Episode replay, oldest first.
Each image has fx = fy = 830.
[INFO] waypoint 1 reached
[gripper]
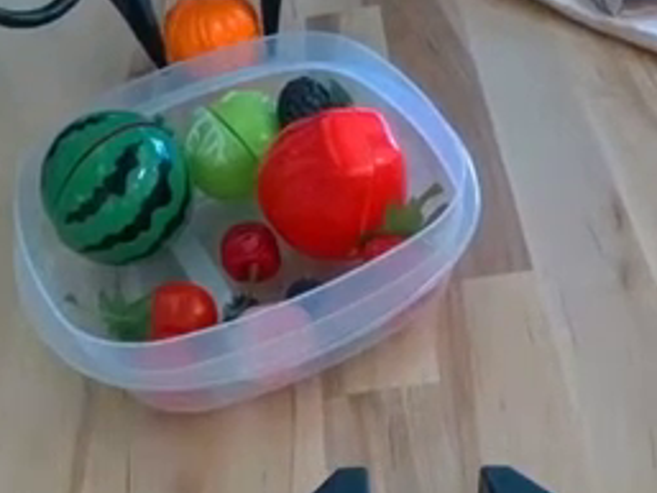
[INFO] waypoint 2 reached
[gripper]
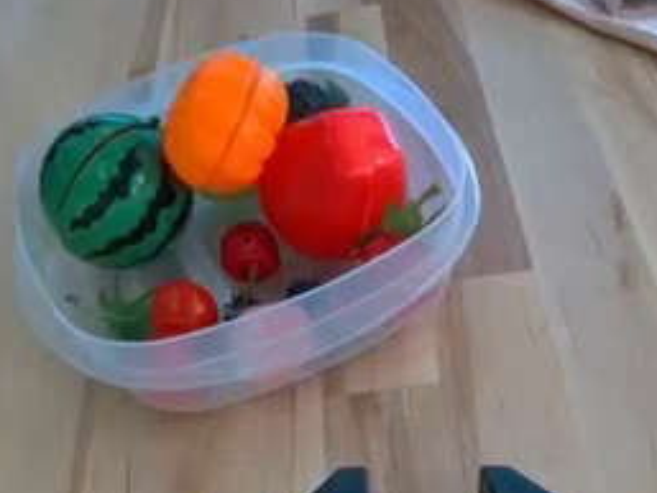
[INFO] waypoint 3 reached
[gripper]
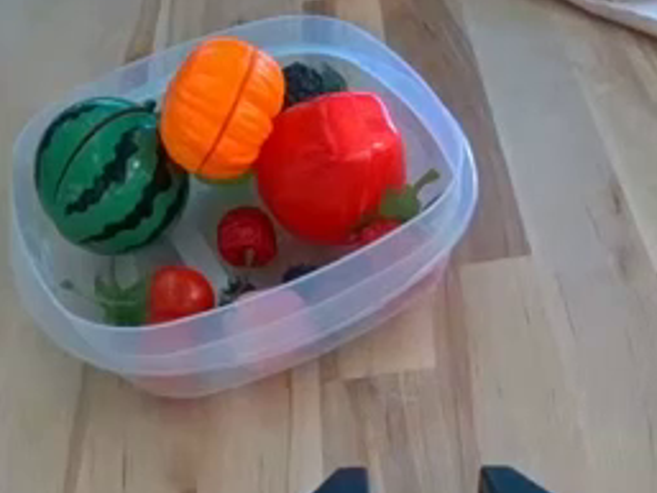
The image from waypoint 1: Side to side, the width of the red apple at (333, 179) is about 54 mm.
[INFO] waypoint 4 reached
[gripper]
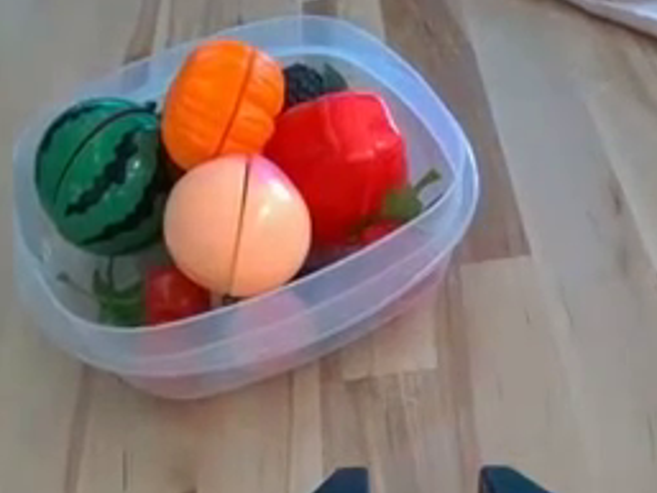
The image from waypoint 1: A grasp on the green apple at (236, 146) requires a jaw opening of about 29 mm.
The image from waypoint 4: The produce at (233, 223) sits 263 mm from the camera.
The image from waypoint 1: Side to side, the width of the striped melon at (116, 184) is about 54 mm.
